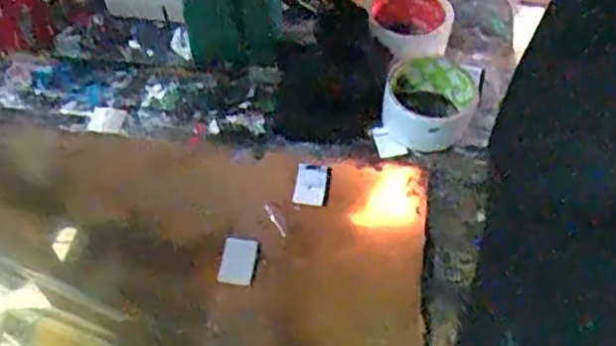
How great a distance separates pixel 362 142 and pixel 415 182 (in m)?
0.069

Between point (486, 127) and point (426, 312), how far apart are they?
7.65 inches

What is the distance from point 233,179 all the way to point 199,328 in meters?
0.169

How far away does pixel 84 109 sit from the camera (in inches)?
26.39

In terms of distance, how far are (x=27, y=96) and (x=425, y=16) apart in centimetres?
43.2

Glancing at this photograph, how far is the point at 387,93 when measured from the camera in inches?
24.34

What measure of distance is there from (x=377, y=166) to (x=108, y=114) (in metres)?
0.274

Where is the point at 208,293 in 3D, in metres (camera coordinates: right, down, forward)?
(-0.103, 0.125, 0.680)

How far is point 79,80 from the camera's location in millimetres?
686

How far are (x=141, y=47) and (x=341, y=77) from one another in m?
0.220

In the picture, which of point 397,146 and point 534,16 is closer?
point 397,146

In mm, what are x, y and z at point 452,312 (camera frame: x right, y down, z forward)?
(115, 111, 523)

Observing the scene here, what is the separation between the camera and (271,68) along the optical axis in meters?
0.673

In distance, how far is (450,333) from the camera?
513mm

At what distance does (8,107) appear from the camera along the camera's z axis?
67.9 cm

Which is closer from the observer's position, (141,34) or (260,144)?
(260,144)

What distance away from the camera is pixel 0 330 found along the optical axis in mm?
744

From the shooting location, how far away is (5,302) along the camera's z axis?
0.755 m

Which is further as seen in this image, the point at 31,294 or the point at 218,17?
the point at 31,294

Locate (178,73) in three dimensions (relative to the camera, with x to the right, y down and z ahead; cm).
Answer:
(-13.7, -10.5, 69.4)

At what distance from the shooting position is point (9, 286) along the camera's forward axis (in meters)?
0.744
